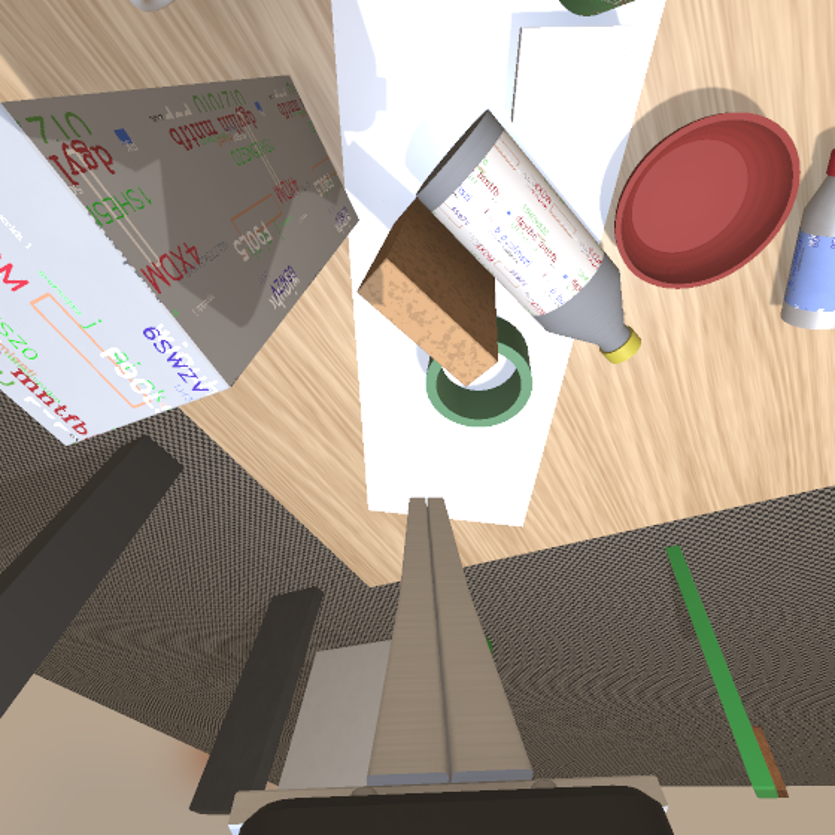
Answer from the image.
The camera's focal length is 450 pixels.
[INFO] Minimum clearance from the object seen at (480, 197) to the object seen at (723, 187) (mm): 5
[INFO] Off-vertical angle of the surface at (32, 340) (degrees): 90
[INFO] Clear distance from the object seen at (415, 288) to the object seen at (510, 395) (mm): 16
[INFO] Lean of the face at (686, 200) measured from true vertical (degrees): 90
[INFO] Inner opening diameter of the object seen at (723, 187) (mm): 104
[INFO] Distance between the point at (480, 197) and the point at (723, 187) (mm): 184
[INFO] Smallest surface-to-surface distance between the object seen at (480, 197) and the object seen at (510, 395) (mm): 27
